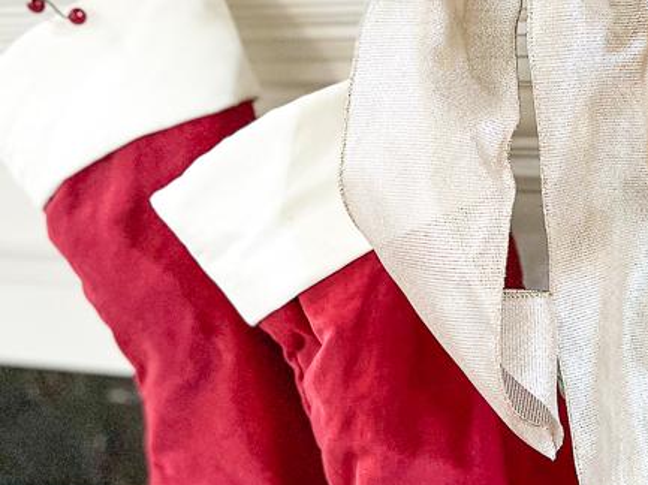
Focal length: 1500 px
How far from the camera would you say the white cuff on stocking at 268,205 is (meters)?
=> about 0.934 meters
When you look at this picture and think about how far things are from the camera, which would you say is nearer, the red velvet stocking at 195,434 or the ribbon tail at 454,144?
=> the ribbon tail
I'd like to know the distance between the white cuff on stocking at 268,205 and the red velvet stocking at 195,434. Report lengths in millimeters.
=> about 189 millimeters
